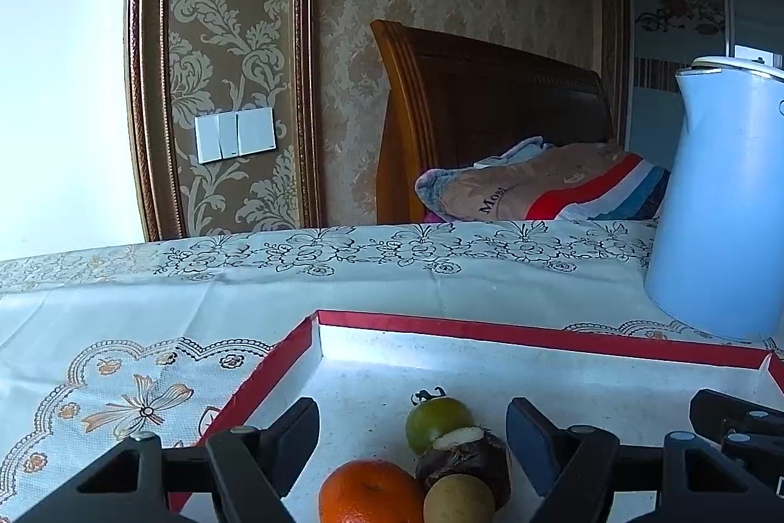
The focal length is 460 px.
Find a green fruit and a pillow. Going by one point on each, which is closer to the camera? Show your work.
Green fruit: at (436, 415), depth ≈ 20.7 cm
Pillow: at (588, 178), depth ≈ 129.8 cm
Compare the depths: 20.7 < 129.8
Answer: green fruit
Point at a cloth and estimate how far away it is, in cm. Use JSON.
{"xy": [58, 355], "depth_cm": 28.7}
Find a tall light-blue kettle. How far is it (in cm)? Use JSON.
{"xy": [754, 170], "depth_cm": 27.9}
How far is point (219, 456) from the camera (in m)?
0.083
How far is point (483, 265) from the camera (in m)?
0.448
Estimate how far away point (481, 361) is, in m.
0.280
